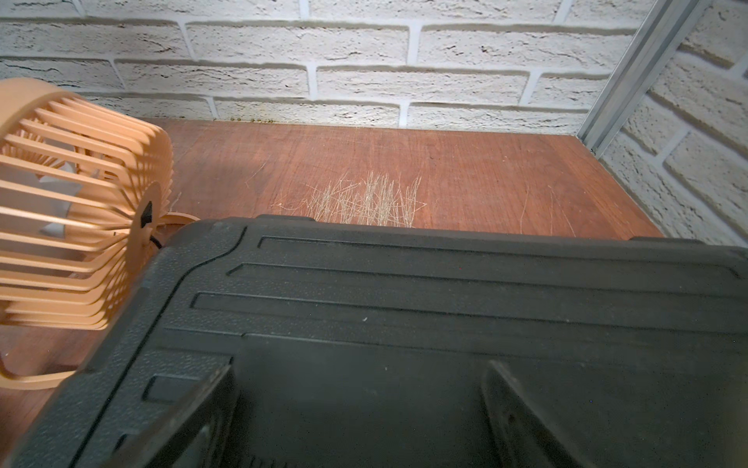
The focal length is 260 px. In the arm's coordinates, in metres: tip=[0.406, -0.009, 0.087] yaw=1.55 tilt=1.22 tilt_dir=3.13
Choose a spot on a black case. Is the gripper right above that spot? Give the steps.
Black case: pixel (359, 324)
Where the gripper would land: (363, 386)
Error right in the picture ≈ -0.001 m
Error up in the picture ≈ 0.023 m
Picture right, in the arm's axes = (cos(yaw), sin(yaw)) = (cos(1.55), sin(1.55)) = (0.021, 1.000)
Picture up, in the arm's axes = (-sin(yaw), cos(yaw)) = (-1.000, 0.021)
Move = error right × picture right + error up × picture up = -0.001 × (0.021, 1.000) + 0.023 × (-1.000, 0.021) = (-0.023, -0.001) m
Target = tip + move = (0.406, -0.009) + (-0.023, -0.001) = (0.383, -0.010) m
Distance to move = √((-0.023)² + (-0.001)²) = 0.023 m
Lined up (within 0.02 m)? 0.023 ≥ 0.02, so no
